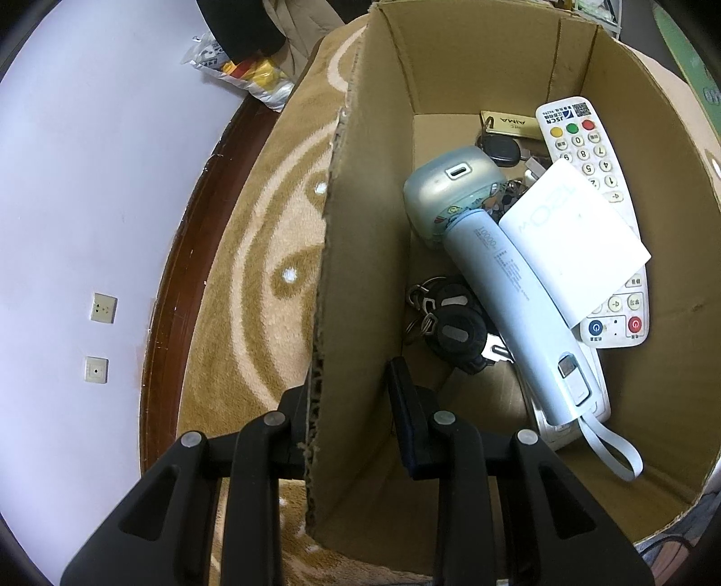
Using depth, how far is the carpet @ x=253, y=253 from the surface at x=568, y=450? About 27.5 cm.
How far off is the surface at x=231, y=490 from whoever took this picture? About 4.8 cm.
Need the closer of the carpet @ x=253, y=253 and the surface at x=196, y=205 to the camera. The carpet @ x=253, y=253.
